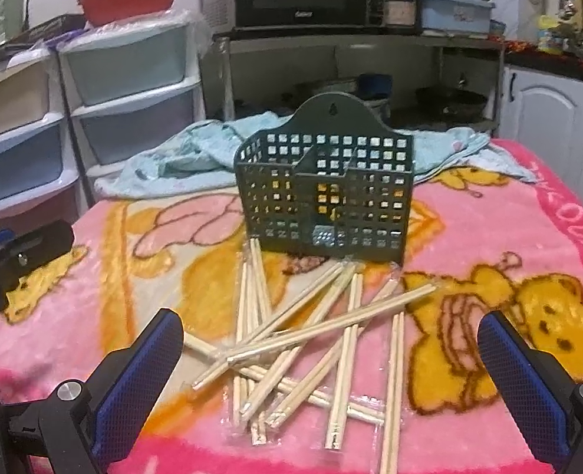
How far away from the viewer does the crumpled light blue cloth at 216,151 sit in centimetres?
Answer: around 60.1 cm
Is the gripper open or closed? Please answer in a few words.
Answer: The gripper is open.
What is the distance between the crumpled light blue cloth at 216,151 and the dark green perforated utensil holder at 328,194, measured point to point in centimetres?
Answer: around 31.0 cm
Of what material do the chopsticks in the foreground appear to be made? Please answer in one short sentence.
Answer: The chopsticks appear to be made of light-coloured wood or bamboo.
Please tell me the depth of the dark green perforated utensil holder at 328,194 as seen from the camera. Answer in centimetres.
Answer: around 36.1 cm
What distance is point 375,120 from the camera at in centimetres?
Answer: around 35.8 cm
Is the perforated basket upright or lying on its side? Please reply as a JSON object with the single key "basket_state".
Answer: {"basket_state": "upright"}
